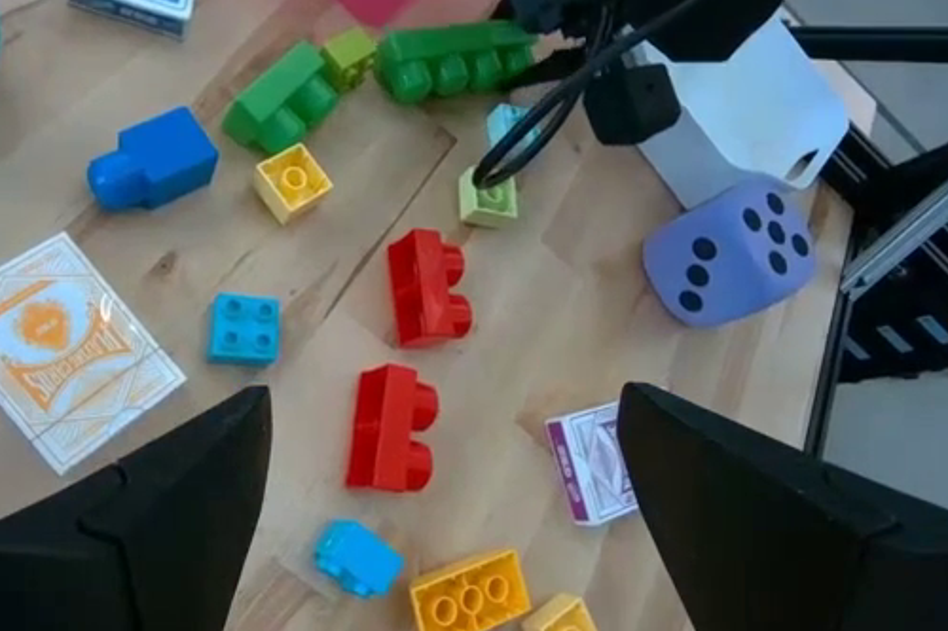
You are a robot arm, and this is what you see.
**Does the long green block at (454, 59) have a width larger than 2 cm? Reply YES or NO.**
YES

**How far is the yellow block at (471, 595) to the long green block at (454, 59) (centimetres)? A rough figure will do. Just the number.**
33

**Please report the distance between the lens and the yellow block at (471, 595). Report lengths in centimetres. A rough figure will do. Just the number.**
32

